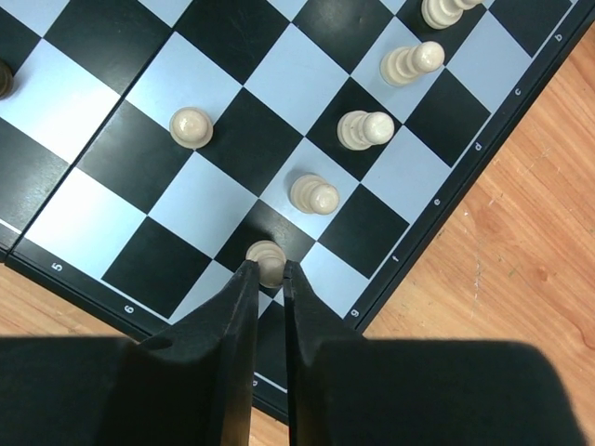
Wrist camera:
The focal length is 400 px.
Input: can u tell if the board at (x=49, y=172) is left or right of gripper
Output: Left
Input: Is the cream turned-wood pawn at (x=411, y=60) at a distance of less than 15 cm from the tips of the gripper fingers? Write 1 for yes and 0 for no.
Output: 1
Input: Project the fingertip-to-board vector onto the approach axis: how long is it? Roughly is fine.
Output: About 3 cm
